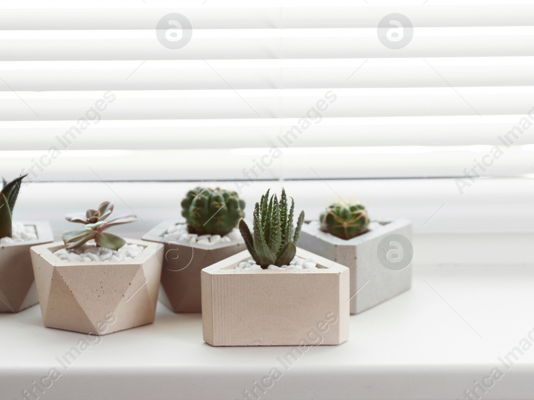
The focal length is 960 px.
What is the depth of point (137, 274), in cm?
79.4
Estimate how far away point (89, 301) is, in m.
0.79
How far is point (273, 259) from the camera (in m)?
0.79
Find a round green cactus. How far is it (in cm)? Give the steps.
Location: (212, 211)
Edges: (181, 210), (242, 211)
Span in pixels = sqrt((242 - 181)^2 + (211 - 210)^2) = 61 px
True span ≈ 5.4 cm
Depth = focal length * true span / span in pixels = 960 * 5.4 / 61 = 85.0 cm
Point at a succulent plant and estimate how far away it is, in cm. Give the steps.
Location: (273, 231)
Edges: (266, 268), (283, 189)
Span in pixels = sqrt((283 - 266)^2 + (268 - 189)^2) = 81 px
True span ≈ 6.6 cm
Depth = focal length * true span / span in pixels = 960 * 6.6 / 81 = 78.2 cm
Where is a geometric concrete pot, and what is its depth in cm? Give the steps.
Location: (275, 304)
Edges: (202, 304), (347, 304)
Span in pixels = 347 - 202 = 145 px
True span ≈ 11.6 cm
Depth = focal length * true span / span in pixels = 960 * 11.6 / 145 = 76.8 cm
